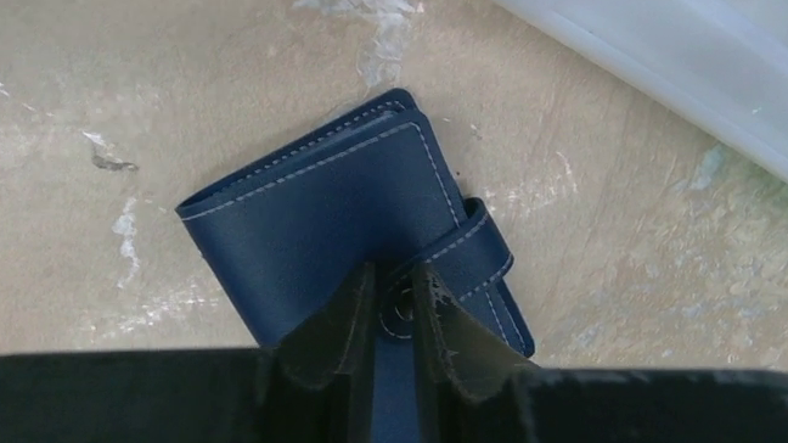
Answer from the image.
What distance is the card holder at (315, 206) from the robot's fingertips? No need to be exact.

~3 centimeters.

